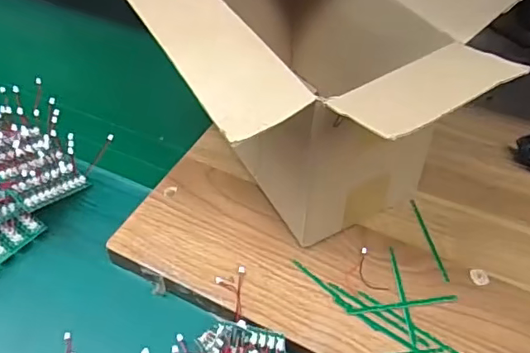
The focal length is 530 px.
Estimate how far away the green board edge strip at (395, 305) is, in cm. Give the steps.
Endpoints: (346, 311), (457, 298)
Actual span: about 8.9 cm
Apparent span = sqrt((457 - 346)^2 + (311 - 298)^2) = 112 px
Depth = focal length * actual span / apparent span = 530 * 8.9 / 112 = 42.1 cm
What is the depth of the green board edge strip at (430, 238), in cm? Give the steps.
Endpoints: (411, 200), (447, 282)
Actual span: about 7.8 cm
Apparent span = sqrt((447 - 411)^2 + (282 - 200)^2) = 90 px
Depth = focal length * actual span / apparent span = 530 * 7.8 / 90 = 45.9 cm
